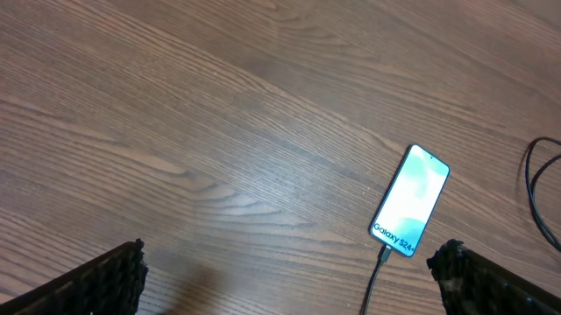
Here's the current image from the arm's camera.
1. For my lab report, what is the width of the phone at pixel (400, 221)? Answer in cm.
7.5 centimeters
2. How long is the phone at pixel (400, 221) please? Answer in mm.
154 millimeters
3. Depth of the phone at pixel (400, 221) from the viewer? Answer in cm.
41.1 centimeters
